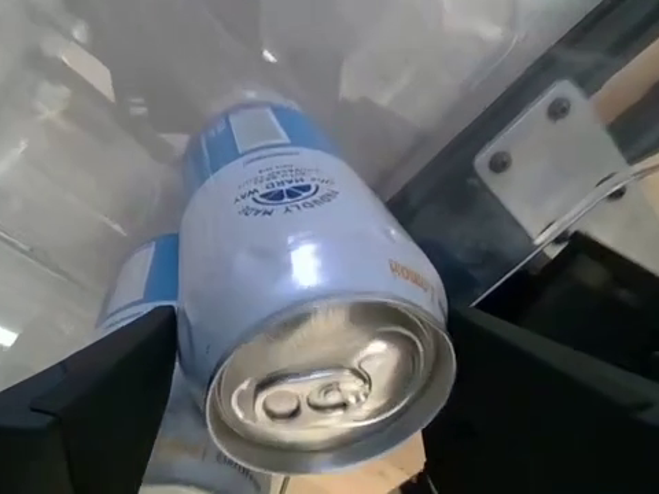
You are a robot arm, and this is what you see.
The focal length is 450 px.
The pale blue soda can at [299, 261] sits 3 cm from the gripper's fingertips.
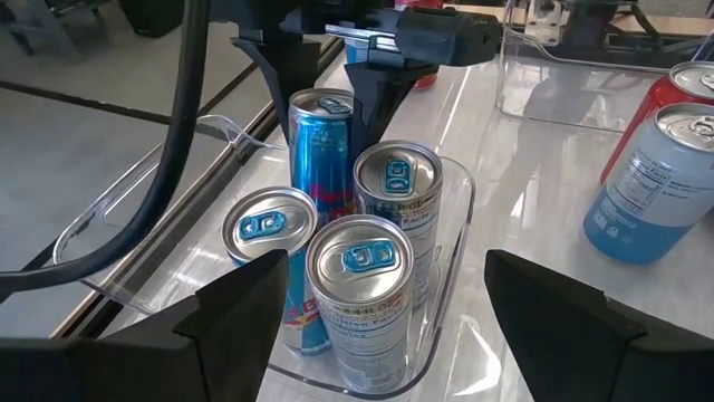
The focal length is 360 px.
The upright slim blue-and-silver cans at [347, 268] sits 7 cm from the gripper's fingertips.
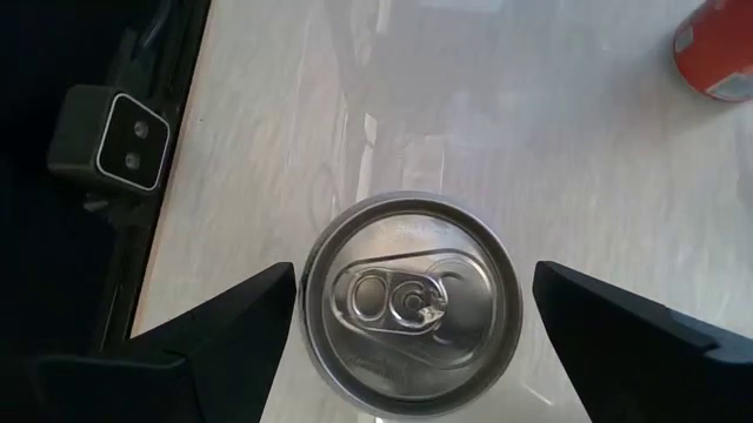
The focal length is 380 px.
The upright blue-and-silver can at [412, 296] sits 2 cm from the gripper's fingertips.
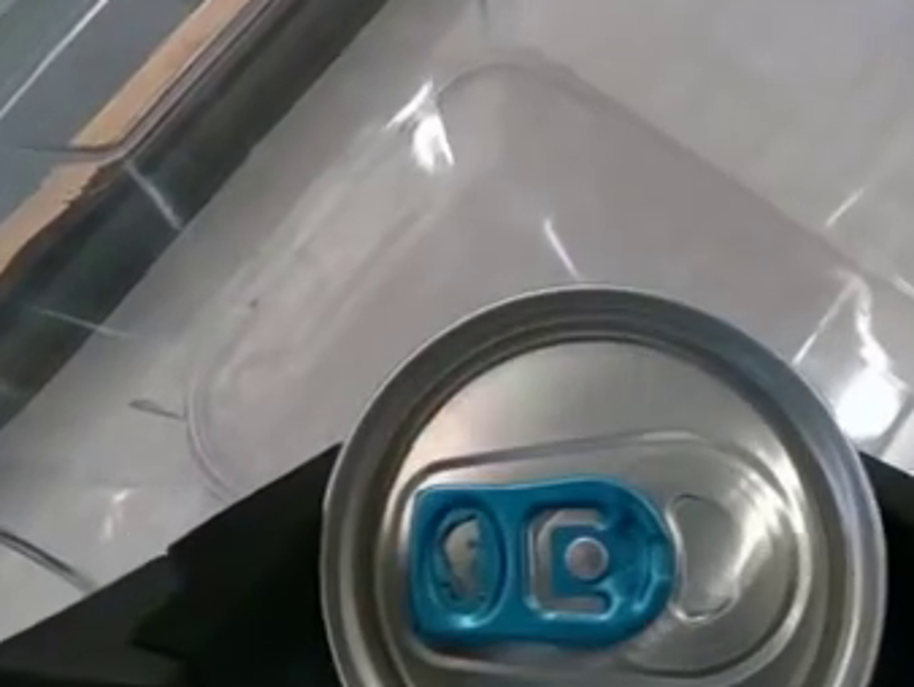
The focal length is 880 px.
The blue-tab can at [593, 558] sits 4 cm from the gripper's fingertips.
